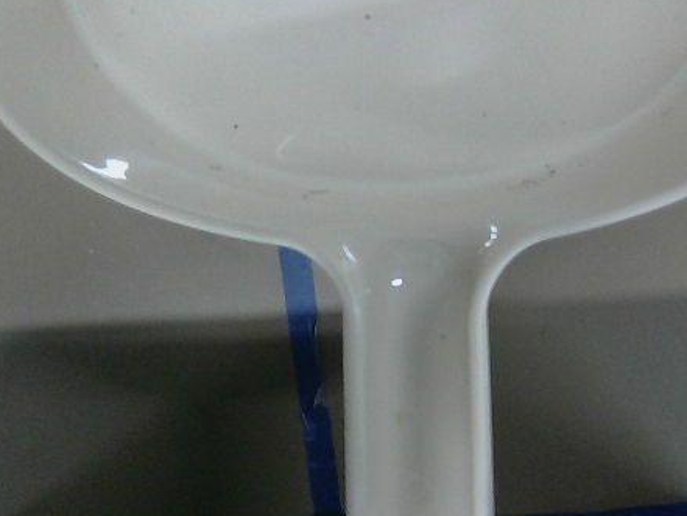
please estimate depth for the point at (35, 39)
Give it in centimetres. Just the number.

20.9

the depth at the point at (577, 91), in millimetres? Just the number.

202

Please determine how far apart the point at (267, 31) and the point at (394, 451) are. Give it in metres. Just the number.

0.122

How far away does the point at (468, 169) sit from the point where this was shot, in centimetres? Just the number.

20.3

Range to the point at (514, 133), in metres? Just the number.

0.203

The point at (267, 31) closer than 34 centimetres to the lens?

yes

